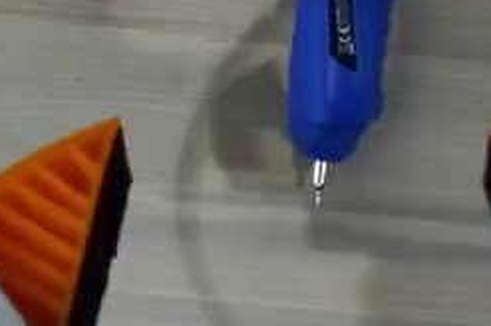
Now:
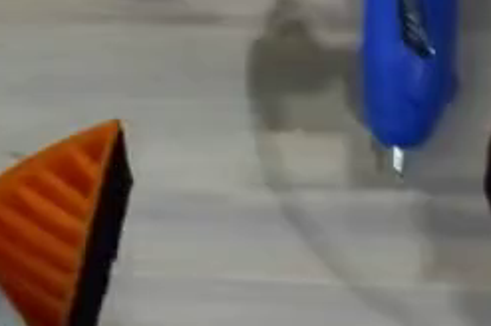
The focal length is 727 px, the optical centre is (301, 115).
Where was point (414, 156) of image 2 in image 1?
[336, 172]
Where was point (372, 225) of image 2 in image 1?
[289, 245]
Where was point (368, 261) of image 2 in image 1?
[282, 282]
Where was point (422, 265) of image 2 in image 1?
[336, 289]
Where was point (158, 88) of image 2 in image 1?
[78, 89]
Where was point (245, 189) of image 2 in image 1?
[161, 200]
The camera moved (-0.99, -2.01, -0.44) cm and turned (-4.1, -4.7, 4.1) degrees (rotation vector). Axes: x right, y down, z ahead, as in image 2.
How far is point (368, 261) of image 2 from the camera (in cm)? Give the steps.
Match in image 1: (282, 282)
Lens distortion: small
Without the rotation = (282, 282) rotated by (4.1, 4.7, -4.1) degrees = (352, 227)
Parallax in y = 227 - 261 = -34 px
Pixels from centre = 227 - 115 = 112 px
Depth = (focal length · move down - pixels from centre · move ahead) / parallax = (727 · (-2.01) - 112 · (-0.44)) / (-34) = (-1461.27 - (-49.28)) / (-34) = -1411.99 / (-34) = 41.5 cm
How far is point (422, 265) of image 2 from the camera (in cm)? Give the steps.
Match in image 1: (336, 289)
Lens distortion: small
Without the rotation = (336, 289) rotated by (4.1, 4.7, -4.1) degrees = (406, 231)
Parallax in y = 231 - 265 = -34 px
Pixels from centre = 231 - 115 = 116 px
Depth = (focal length · move down - pixels from centre · move ahead) / parallax = (727 · (-2.01) - 116 · (-0.44)) / (-34) = (-1461.27 - (-51.04)) / (-34) = -1410.23 / (-34) = 41.5 cm
